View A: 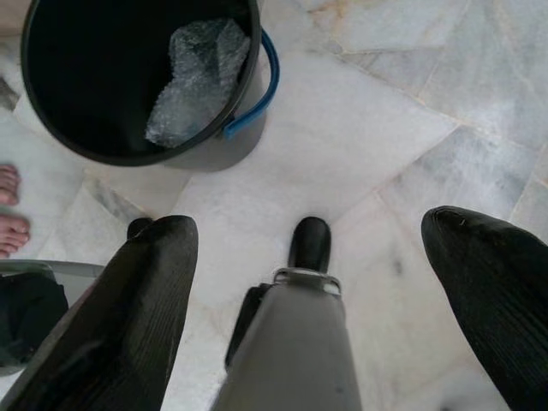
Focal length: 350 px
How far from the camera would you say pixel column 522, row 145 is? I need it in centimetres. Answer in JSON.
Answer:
{"answer_cm": 59.9}
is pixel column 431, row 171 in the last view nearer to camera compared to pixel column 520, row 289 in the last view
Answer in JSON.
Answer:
{"answer": false}
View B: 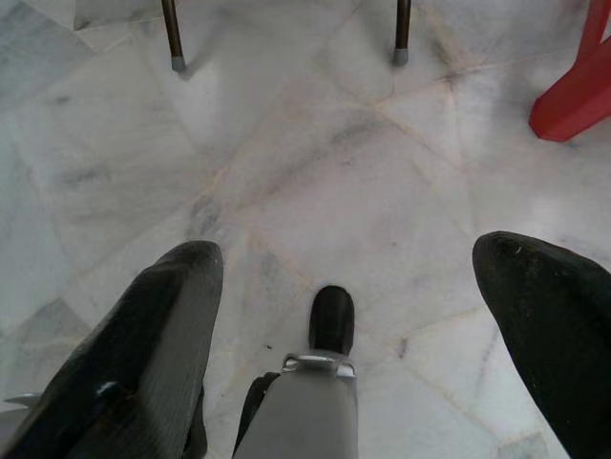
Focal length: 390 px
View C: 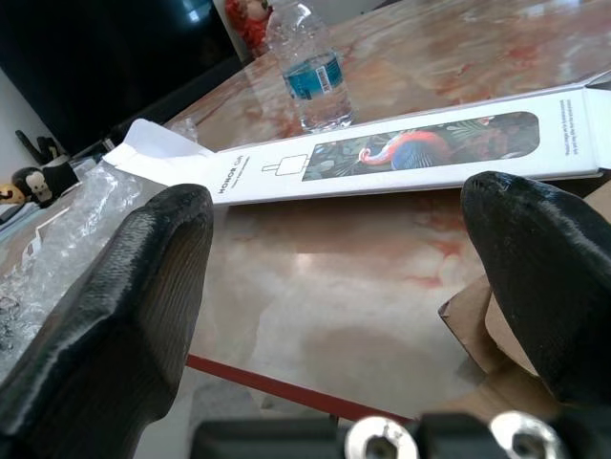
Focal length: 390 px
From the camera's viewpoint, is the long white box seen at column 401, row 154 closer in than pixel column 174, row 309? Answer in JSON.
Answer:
{"answer": false}
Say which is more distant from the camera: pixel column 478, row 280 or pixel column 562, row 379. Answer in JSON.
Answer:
{"answer": "pixel column 478, row 280"}
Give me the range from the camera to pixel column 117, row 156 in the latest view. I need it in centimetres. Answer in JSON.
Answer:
{"answer_cm": 28.5}
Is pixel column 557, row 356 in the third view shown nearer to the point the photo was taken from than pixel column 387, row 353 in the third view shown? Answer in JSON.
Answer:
{"answer": true}
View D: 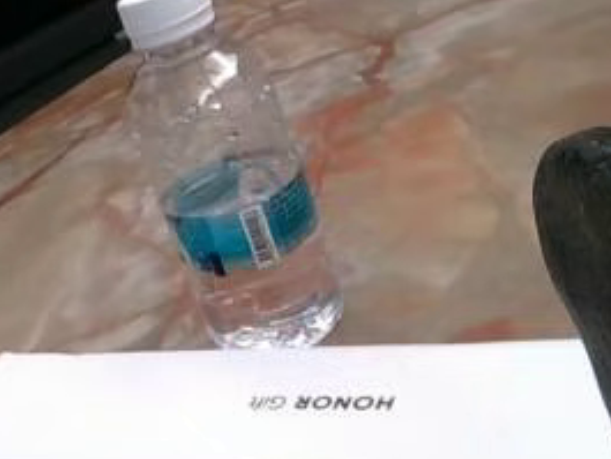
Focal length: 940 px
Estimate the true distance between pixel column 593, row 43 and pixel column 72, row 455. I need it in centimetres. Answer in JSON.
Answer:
{"answer_cm": 36.0}
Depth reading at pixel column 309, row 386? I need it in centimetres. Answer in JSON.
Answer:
{"answer_cm": 23.8}
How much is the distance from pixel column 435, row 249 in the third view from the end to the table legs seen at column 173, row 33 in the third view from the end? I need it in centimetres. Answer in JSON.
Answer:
{"answer_cm": 59.3}
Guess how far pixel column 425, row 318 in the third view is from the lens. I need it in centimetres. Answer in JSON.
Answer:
{"answer_cm": 15.3}
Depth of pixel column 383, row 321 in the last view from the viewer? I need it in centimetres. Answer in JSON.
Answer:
{"answer_cm": 31.5}
